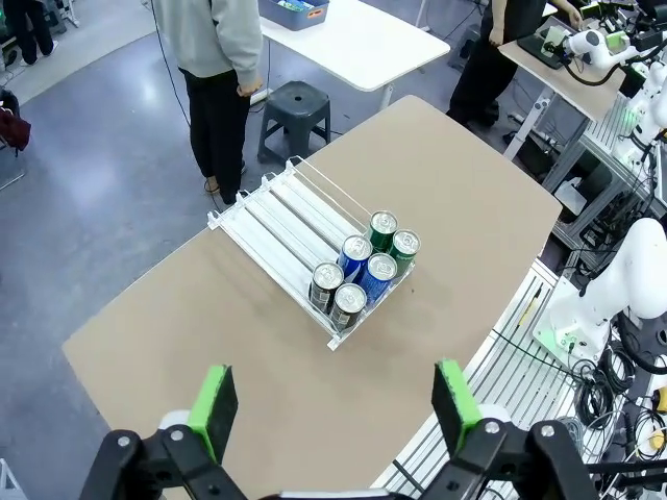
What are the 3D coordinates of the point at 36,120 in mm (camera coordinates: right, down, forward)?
(-2211, -988, 2019)

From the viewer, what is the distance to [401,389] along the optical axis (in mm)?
665

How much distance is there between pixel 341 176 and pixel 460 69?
2.701 m

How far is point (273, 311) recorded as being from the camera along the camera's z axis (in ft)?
2.322

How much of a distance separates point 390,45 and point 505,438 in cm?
144.2

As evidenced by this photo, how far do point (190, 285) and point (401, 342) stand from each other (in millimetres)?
433

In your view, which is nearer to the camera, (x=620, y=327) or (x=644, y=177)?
(x=620, y=327)

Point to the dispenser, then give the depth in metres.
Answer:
[276,214], 0.812 metres

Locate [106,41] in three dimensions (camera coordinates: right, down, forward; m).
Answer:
(-2.091, -1.945, 2.585)

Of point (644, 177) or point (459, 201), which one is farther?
point (644, 177)

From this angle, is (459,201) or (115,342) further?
(459,201)

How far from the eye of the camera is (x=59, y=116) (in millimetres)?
2061

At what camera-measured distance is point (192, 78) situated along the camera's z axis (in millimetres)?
1155

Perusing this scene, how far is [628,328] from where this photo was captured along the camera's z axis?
1.804m

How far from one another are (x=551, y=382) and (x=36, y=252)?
90.93 inches

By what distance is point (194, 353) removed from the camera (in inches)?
25.43

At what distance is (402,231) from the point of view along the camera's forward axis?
663mm

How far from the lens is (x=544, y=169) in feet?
7.607
